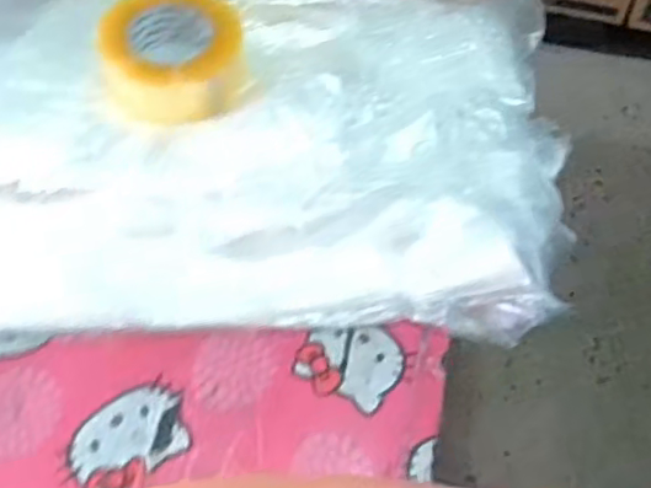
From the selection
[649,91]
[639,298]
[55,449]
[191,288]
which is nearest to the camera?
[55,449]

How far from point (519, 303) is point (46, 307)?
36.9 cm

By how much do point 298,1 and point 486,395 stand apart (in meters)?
0.98

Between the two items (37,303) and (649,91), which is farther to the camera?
(649,91)

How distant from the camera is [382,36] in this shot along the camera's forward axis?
703mm

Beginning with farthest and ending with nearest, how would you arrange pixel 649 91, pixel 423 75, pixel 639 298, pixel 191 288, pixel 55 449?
1. pixel 649 91
2. pixel 639 298
3. pixel 423 75
4. pixel 191 288
5. pixel 55 449

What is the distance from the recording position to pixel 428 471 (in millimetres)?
538

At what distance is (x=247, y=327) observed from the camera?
1.944ft

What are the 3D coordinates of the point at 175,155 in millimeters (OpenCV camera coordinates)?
(-131, -78, 654)

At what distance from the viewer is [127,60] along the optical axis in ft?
2.21

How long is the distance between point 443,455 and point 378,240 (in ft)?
3.05

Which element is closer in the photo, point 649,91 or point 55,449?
point 55,449

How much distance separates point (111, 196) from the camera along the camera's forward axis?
638mm

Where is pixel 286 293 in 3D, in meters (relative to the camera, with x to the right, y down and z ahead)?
(-0.031, 0.038, 0.601)

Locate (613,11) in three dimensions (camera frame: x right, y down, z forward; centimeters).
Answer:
(70.8, -57.3, 180.5)

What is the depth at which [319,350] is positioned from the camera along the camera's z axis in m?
0.59

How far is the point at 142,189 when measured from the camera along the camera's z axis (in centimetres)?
63.8

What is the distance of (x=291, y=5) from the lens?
0.73 metres

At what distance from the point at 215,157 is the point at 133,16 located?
0.17 meters

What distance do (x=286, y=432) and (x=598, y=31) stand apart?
5.366 ft

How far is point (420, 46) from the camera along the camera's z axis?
0.69m

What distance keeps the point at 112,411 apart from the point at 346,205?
23.6 centimetres

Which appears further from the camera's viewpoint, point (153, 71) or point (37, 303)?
point (153, 71)
